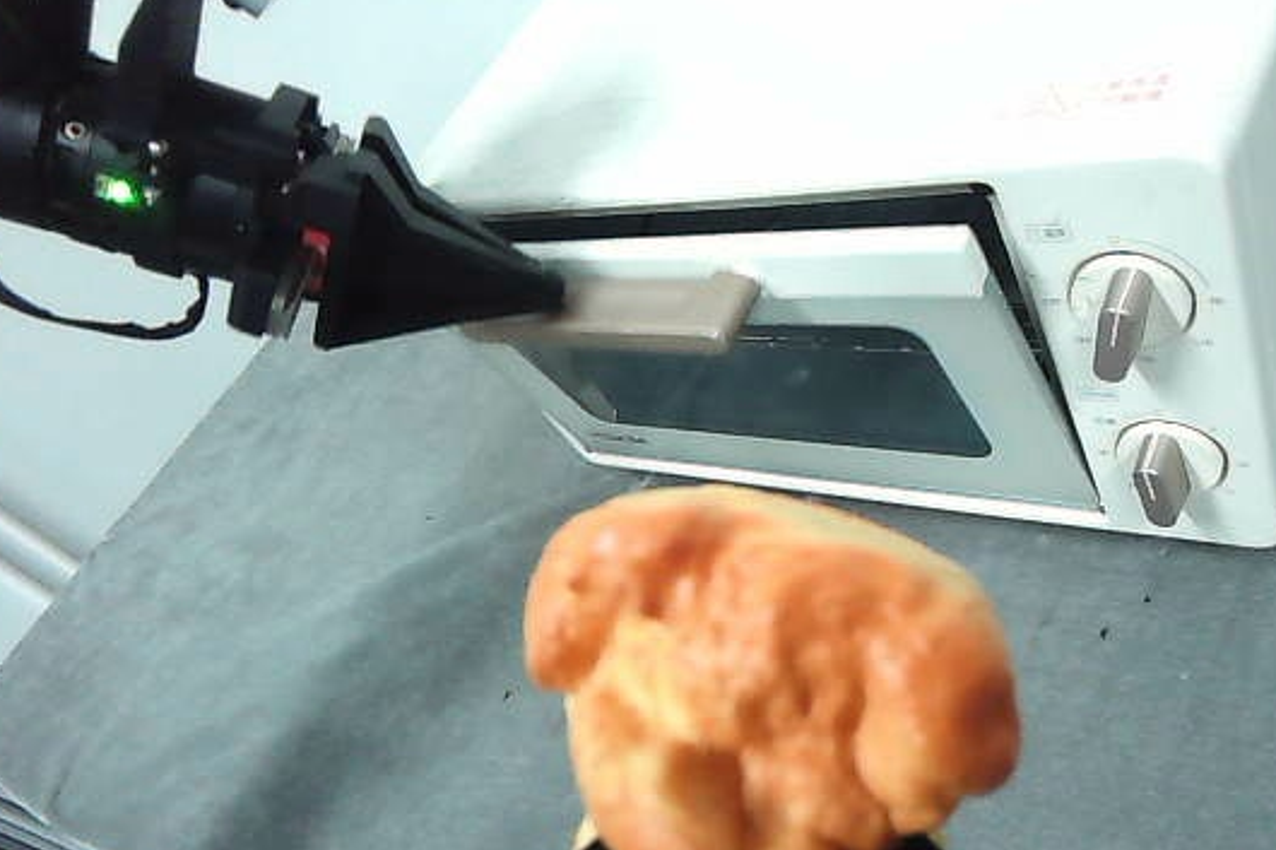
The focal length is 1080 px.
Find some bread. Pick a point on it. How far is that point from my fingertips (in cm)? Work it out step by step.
Where the fingertips would meet: pixel (762, 820), depth ≈ 12.3 cm
Bread: pixel (771, 711), depth ≈ 8.9 cm
Ahead = object depth - fingertip depth = 8.9 - 12.3 = -3.4 cm
Right of the fingertips ≈ 0.0 cm
Down from the fingertips ≈ -1.7 cm
Straight-line distance = sqrt(ahead^2 + right^2 + down^2) = sqrt((-3.4)^2 + 0.0^2 + (-1.7)^2) = 3.8 cm
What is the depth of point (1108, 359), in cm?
32.3
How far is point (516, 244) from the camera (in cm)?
43.5
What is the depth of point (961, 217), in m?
0.326
